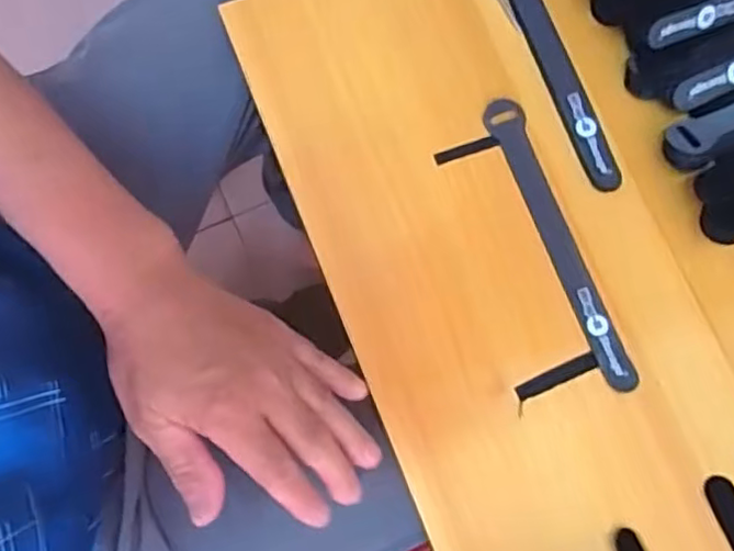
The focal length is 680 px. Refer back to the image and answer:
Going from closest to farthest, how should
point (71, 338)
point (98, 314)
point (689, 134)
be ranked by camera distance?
point (98, 314), point (71, 338), point (689, 134)

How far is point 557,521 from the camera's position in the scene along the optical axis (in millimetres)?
416

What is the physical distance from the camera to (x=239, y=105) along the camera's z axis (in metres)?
0.510

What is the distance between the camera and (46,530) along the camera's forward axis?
1.029 ft

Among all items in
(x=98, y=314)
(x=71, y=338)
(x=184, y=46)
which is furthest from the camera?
(x=184, y=46)

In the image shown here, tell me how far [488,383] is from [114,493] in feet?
0.830

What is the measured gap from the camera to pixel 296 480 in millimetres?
355

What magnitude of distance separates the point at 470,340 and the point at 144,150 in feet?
0.939

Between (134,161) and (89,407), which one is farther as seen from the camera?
(134,161)

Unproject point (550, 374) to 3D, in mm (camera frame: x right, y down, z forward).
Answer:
(112, 61, 432)

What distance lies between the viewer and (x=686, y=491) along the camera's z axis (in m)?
0.425

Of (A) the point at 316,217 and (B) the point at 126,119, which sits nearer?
(A) the point at 316,217

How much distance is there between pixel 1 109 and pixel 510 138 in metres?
0.307

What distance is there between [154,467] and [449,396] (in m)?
0.199

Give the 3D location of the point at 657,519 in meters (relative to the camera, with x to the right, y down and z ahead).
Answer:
(0.171, 0.144, 0.419)

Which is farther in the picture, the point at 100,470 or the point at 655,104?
the point at 655,104

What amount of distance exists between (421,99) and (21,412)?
12.02 inches

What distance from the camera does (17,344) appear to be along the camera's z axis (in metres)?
0.319

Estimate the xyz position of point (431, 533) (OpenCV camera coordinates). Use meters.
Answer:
(0.037, 0.152, 0.407)

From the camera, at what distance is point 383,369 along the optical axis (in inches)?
16.57

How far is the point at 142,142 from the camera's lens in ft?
1.686

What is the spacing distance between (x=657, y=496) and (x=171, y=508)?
11.94 inches

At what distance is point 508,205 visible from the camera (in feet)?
1.492
